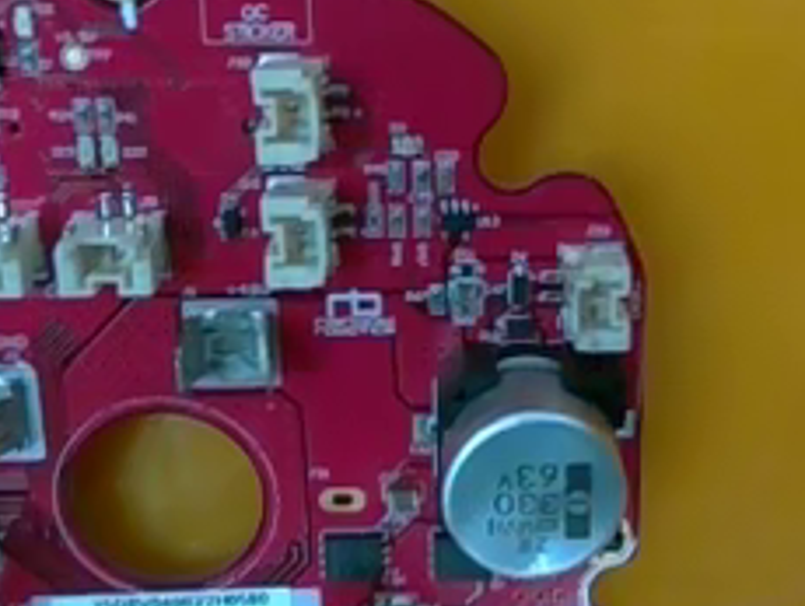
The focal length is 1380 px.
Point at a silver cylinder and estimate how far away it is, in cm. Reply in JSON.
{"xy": [519, 478], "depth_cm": 11.6}
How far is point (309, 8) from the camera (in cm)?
11.8
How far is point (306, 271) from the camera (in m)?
0.119
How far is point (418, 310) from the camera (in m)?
0.127
